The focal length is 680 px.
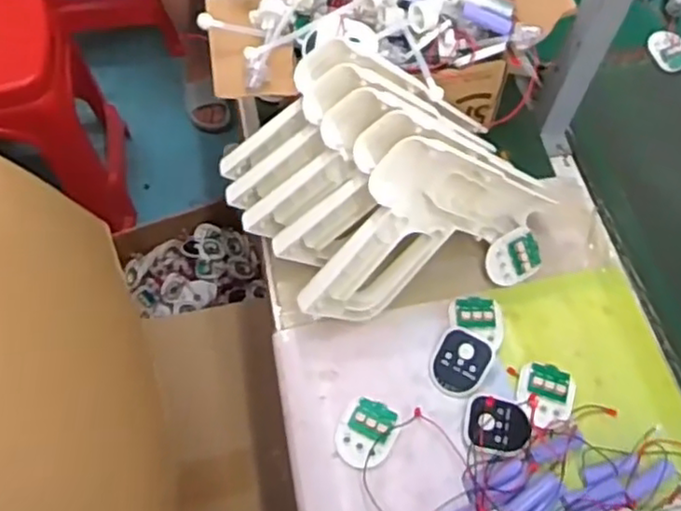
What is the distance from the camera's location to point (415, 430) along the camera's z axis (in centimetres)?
58.1

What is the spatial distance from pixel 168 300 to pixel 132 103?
0.570 metres

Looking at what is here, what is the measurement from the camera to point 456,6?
0.645 metres

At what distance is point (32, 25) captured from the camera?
1206 mm

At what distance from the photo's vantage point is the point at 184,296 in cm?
141.7

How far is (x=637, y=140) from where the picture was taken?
30.27 inches

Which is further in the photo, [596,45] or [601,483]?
[596,45]

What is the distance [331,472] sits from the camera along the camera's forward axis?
0.567 meters

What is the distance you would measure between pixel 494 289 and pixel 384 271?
0.382 ft

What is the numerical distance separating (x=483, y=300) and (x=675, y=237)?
0.796 feet

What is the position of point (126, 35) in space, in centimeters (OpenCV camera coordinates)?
(-51.7, -53.0, 167.0)

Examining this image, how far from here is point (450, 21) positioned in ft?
2.087

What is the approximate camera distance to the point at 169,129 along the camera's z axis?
170.0 cm

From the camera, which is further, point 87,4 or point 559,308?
point 87,4

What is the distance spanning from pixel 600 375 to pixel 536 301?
0.088 m

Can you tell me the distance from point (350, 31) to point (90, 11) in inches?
48.37

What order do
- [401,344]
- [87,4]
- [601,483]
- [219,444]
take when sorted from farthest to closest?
[87,4] → [219,444] → [401,344] → [601,483]

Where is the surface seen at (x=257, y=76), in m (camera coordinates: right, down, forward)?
(-0.075, -0.161, 0.619)

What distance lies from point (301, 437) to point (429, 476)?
0.114 metres

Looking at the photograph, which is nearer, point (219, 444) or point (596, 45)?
point (596, 45)

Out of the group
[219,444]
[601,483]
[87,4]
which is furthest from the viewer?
[87,4]

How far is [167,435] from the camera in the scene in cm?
64.2

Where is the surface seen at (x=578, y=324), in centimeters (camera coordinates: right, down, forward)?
(22.2, 6.5, 62.9)
